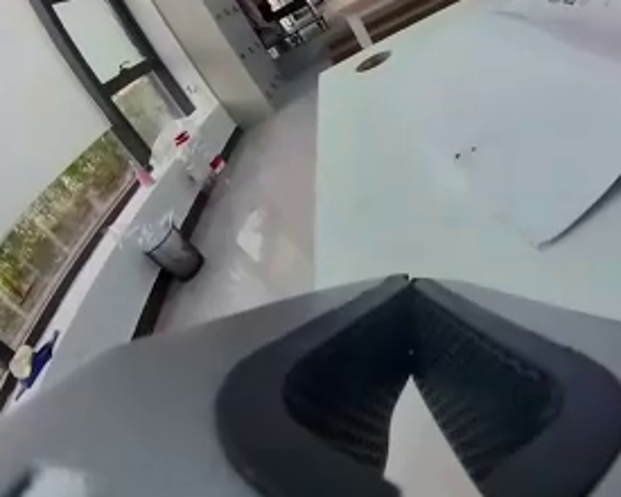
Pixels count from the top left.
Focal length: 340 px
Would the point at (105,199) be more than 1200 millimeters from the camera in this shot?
Yes.
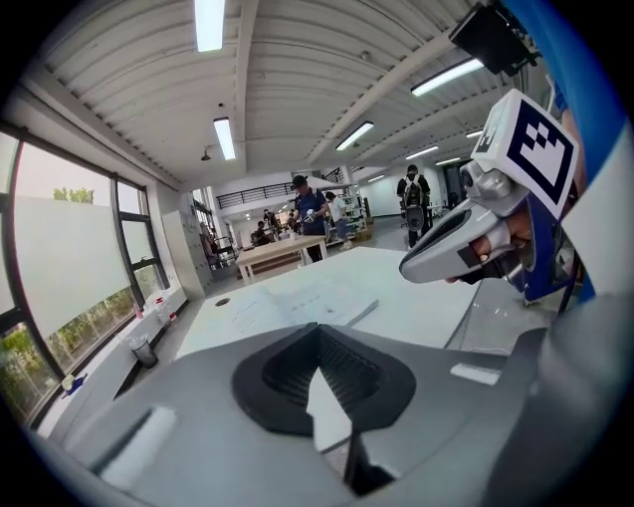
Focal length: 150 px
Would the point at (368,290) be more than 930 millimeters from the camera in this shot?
No.
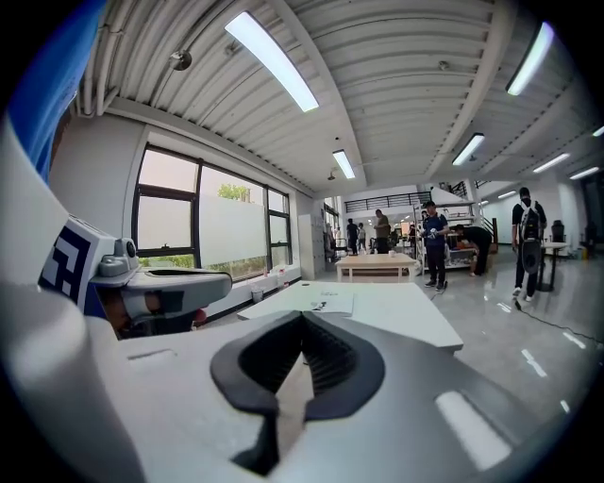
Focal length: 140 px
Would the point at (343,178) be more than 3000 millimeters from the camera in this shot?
Yes.
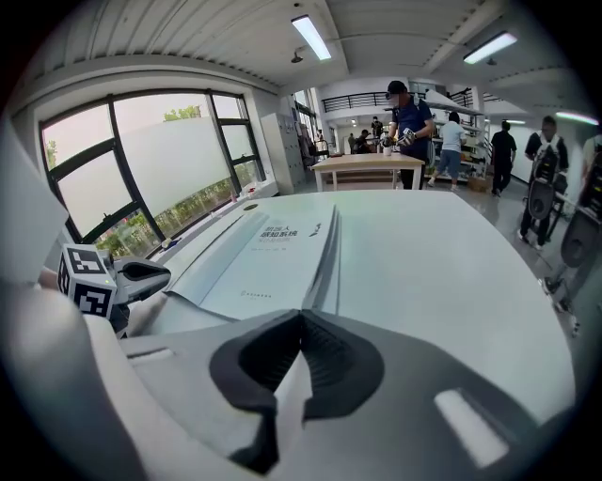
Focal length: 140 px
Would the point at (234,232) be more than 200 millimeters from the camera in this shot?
Yes.
